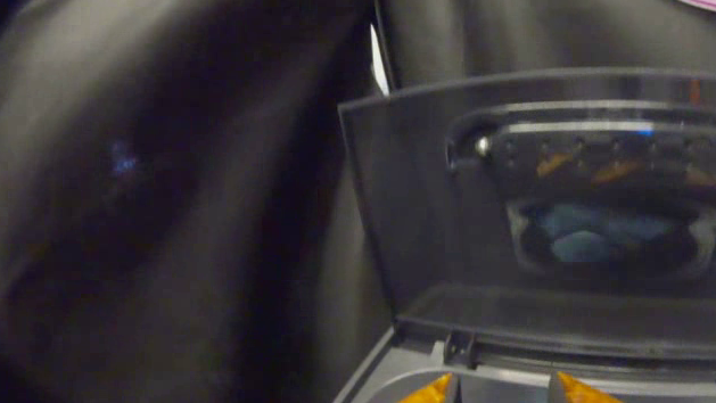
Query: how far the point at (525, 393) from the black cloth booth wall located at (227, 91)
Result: 34.3 cm.
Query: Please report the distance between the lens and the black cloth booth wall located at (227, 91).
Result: 29.2 cm.
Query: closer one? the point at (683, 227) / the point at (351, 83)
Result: The point at (683, 227).
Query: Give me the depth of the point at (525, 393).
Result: 19.1 cm.
